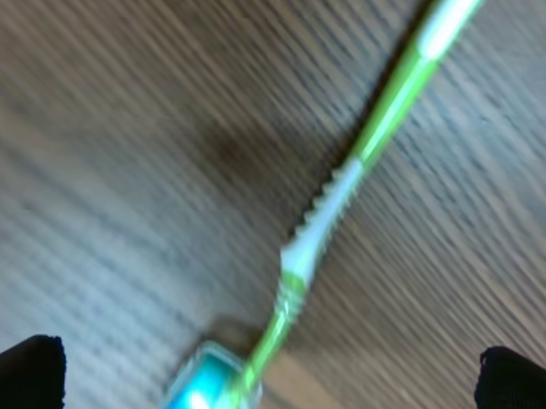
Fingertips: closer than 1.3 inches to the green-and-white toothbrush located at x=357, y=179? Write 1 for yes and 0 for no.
0
